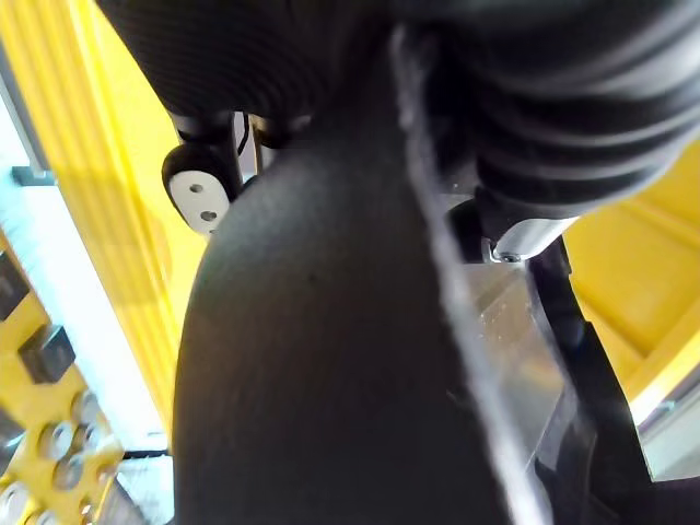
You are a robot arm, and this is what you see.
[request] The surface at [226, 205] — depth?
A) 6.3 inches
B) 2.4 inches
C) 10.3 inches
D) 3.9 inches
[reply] D
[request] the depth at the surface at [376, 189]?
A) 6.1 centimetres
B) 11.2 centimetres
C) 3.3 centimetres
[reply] A
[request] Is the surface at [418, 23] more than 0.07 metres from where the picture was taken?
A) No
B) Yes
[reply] A
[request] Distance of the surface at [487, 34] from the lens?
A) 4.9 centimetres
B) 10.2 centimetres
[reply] A
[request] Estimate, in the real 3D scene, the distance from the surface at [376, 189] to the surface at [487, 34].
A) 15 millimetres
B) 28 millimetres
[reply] B
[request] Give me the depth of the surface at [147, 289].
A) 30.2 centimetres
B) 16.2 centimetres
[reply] A
